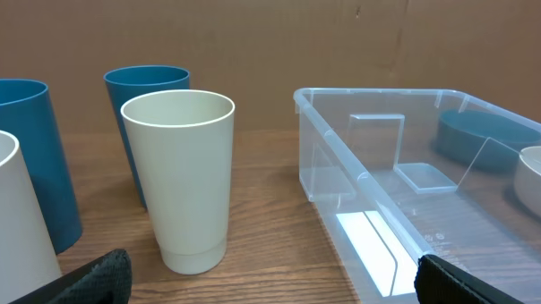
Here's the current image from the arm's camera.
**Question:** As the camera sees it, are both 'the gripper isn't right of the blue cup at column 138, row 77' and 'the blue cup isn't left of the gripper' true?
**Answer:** No.

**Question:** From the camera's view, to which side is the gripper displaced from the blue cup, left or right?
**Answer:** Right.

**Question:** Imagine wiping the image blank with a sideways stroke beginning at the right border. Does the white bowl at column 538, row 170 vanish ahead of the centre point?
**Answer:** Yes.

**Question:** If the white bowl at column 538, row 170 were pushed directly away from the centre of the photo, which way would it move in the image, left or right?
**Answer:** Right.

